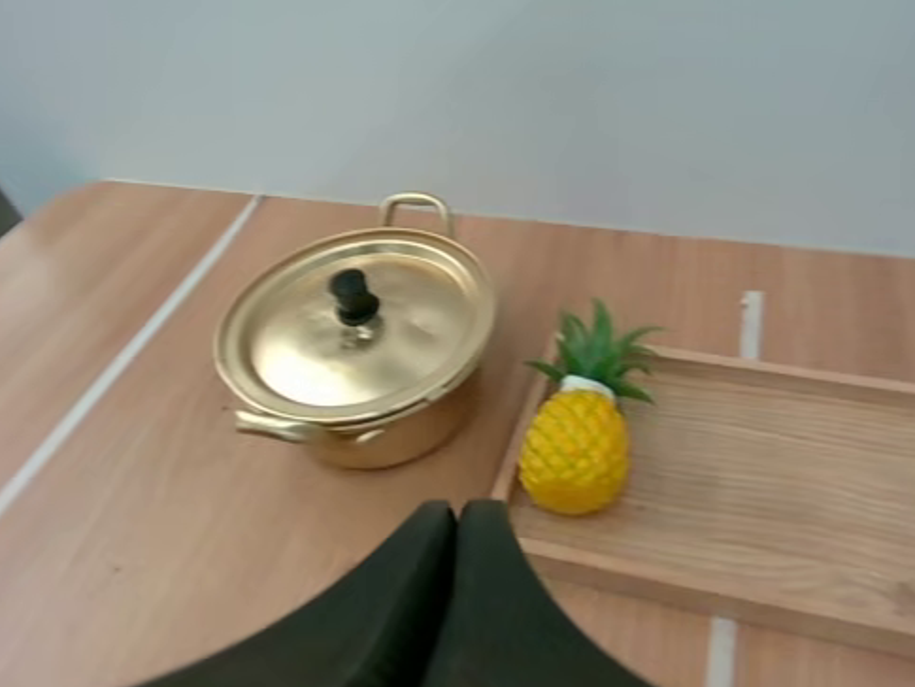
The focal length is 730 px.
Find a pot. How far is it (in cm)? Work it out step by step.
Location: (351, 346)
Edges: (235, 425), (488, 278)
Apparent size = √((488 − 235)² + (425 − 278)²) = 293 px
Real size ≈ 17.7 cm
Depth = focal length × real size / apparent size = 730 × 17.7 / 293 = 44.1 cm
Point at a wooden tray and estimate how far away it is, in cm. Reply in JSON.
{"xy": [815, 504], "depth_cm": 41.2}
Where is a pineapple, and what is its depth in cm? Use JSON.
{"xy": [578, 440], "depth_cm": 38.6}
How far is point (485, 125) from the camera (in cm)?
58.4
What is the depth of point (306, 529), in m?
0.434
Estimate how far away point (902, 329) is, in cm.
51.8
